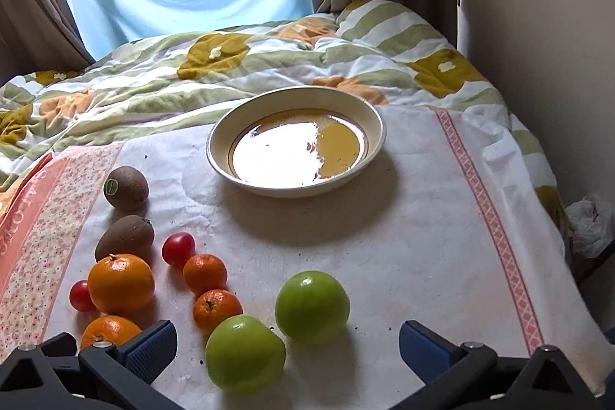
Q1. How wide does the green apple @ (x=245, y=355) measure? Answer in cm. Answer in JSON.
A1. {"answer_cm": 5.1}

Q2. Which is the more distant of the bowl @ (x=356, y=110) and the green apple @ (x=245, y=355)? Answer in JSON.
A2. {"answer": "bowl"}

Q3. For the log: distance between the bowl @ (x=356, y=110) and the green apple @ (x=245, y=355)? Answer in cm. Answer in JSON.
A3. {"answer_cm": 31.9}

